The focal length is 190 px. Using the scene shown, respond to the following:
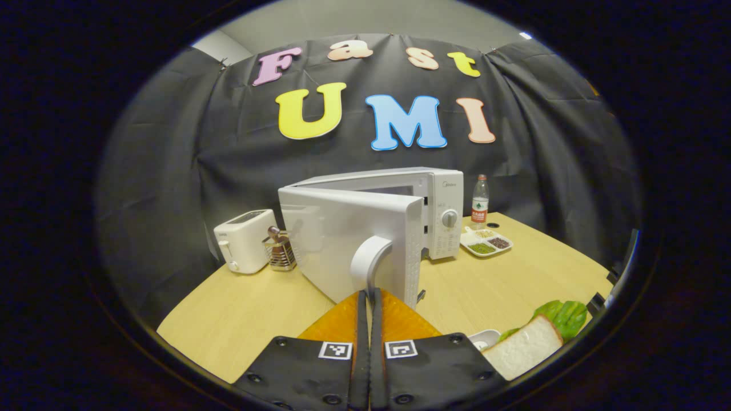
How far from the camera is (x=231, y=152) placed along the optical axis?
67.3cm

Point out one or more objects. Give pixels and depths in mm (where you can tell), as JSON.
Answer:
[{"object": "white microwave oven", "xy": [440, 205], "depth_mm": 413}, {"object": "curved white door handle", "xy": [368, 260], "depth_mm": 141}, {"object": "light wooden table", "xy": [245, 314], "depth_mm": 284}, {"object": "plastic water bottle", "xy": [480, 200]}, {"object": "small wire holder", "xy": [280, 256]}, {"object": "white toaster", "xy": [244, 249], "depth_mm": 438}]

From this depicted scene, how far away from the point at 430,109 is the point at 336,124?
1.513 feet

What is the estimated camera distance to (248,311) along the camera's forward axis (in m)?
0.29

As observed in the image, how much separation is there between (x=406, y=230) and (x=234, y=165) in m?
0.90

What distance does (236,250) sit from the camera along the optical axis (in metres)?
0.43

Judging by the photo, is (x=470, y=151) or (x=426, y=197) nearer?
(x=426, y=197)

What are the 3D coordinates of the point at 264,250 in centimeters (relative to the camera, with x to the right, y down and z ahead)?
(-33.5, 15.4, 52.1)

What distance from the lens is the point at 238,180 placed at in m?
0.70

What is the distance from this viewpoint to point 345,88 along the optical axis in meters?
0.69

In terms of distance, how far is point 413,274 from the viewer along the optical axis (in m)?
0.16

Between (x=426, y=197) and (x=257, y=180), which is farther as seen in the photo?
(x=257, y=180)

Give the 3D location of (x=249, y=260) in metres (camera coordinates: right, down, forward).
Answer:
(-0.351, 0.177, 0.449)

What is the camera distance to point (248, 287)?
0.39 metres

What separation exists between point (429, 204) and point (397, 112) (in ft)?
1.88

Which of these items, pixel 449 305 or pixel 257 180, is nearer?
pixel 449 305

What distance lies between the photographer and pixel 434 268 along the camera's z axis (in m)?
0.43

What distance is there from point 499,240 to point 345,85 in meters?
0.99
